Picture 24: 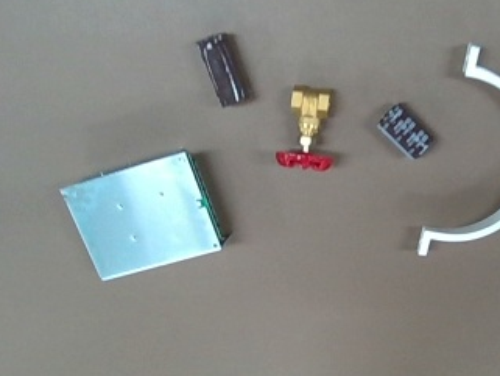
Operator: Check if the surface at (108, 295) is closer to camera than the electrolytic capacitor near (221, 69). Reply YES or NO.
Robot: NO
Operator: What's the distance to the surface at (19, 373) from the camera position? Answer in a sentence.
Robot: The photo places the surface at (19, 373) at a depth of 28.2 inches.
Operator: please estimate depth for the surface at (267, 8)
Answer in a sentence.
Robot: The range from the camera to the surface at (267, 8) is 21.6 inches.
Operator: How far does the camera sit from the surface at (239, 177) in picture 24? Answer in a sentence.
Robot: From where the picture was taken, the surface at (239, 177) in picture 24 is about 23.6 inches away.
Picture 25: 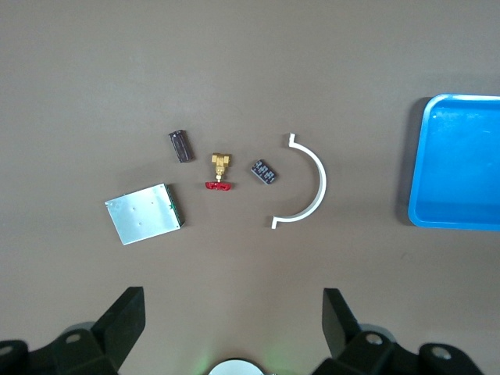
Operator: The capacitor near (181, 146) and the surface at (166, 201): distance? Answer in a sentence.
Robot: A string stretched from the capacitor near (181, 146) to the surface at (166, 201) would measure 4.5 inches.
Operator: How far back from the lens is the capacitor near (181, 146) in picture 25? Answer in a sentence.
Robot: In camera coordinates, the capacitor near (181, 146) in picture 25 has a depth of 23.6 inches.
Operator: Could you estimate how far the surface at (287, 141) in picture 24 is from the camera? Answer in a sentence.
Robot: The camera depth at the surface at (287, 141) in picture 24 is 22.8 inches.
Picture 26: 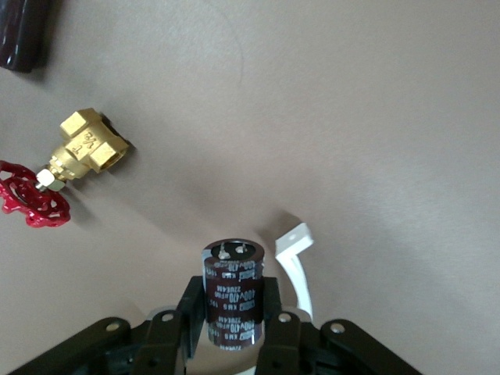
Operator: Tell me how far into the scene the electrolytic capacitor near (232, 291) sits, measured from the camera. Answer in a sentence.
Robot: From the lens, the electrolytic capacitor near (232, 291) is about 5.4 inches away.
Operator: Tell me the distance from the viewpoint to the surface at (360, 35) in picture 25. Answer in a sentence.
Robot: The distance from the camera to the surface at (360, 35) in picture 25 is 22.5 inches.
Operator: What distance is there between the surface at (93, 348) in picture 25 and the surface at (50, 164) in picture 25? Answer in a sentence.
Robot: The vector from the surface at (93, 348) in picture 25 to the surface at (50, 164) in picture 25 has a length of 26.0 inches.
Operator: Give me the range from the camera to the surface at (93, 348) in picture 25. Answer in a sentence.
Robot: The z-distance from the camera to the surface at (93, 348) in picture 25 is 3.9 inches.
